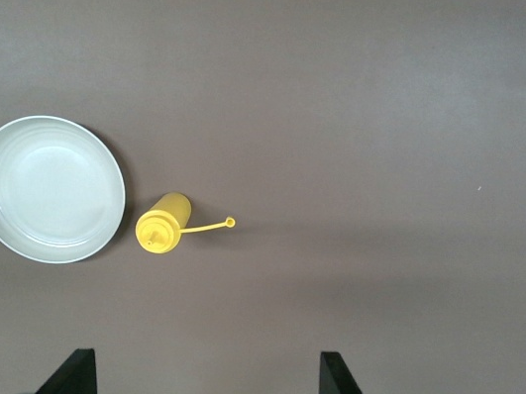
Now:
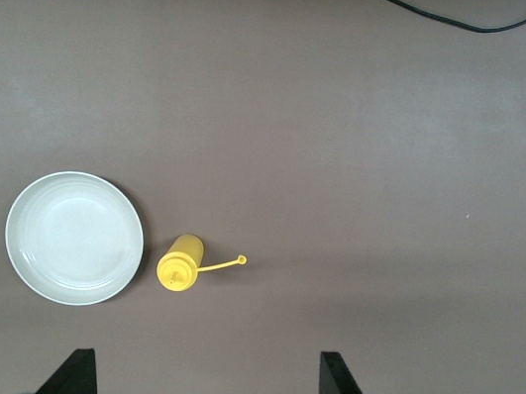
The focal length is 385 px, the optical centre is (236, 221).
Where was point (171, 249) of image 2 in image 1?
[154, 208]
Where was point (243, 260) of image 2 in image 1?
[231, 223]
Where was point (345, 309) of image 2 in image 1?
[339, 280]
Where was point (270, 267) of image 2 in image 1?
[262, 233]
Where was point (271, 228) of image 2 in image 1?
[266, 190]
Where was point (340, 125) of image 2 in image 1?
[349, 78]
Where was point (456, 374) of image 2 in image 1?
[449, 353]
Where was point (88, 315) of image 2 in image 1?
[65, 274]
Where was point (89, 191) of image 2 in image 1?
[67, 139]
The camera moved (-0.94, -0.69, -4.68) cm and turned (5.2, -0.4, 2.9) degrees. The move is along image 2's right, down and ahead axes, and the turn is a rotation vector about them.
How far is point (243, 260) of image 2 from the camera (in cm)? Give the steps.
Match in image 1: (231, 223)
Lens distortion: small
With the camera's turn undone = (231, 223) rotated by (-5.2, 0.4, -2.9) degrees = (235, 258)
Parallax in x = 235 - 243 = -8 px, too small to triangulate
Estimated depth: about 53.8 cm
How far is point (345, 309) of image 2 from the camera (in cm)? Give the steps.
Match in image 1: (339, 280)
Lens distortion: small
With the camera's turn undone = (339, 280) rotated by (-5.2, 0.4, -2.9) degrees = (348, 311)
Parallax in x = 348 - 345 = 3 px, too small to triangulate
Estimated depth: about 61.0 cm
